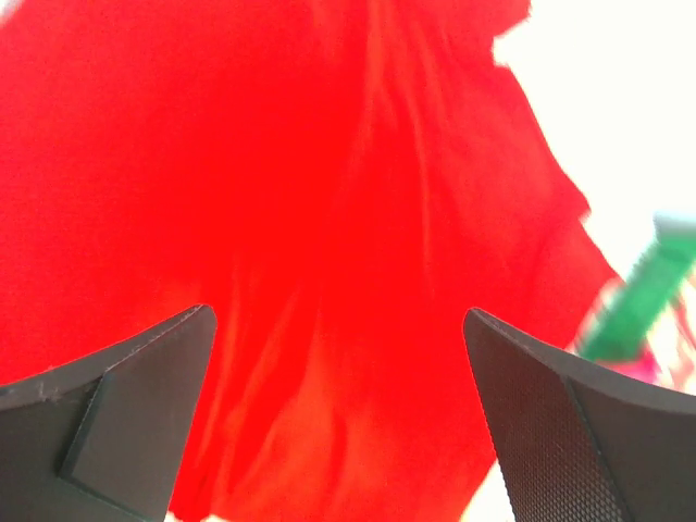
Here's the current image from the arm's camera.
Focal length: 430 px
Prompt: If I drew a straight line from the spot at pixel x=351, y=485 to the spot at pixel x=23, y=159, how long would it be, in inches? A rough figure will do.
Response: 14

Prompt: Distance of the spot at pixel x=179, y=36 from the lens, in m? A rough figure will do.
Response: 0.24

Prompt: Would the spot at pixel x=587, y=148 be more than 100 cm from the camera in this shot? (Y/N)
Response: N

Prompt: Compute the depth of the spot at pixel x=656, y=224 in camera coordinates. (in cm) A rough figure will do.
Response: 57

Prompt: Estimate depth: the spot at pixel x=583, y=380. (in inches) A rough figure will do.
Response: 3

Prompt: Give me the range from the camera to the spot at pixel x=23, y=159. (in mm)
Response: 216

